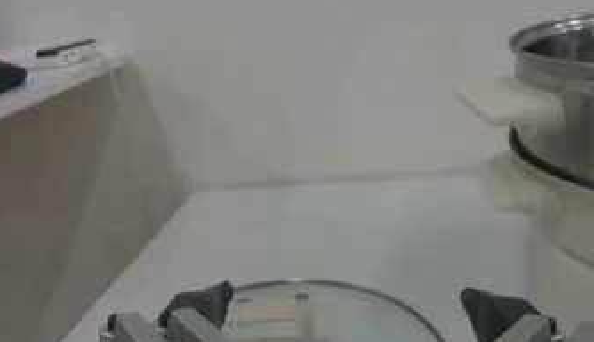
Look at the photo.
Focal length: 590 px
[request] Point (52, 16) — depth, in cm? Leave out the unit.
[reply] 81.4
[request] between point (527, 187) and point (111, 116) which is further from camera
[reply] point (111, 116)
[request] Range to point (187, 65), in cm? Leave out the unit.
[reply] 80.0
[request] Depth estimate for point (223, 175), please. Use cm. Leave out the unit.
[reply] 84.2
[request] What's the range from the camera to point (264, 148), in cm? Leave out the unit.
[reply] 81.8
